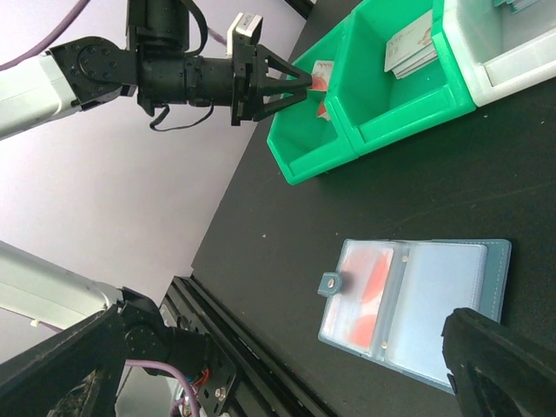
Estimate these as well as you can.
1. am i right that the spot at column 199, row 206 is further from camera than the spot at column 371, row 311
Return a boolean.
True
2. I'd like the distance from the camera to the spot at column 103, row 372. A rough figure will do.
Looks like 3 inches.
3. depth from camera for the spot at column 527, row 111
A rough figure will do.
Estimated at 10 inches.
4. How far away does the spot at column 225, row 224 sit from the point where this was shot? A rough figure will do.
Around 26 inches.
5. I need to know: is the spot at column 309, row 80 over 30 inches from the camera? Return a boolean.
False
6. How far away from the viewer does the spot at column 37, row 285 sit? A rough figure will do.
I'd estimate 14 inches.
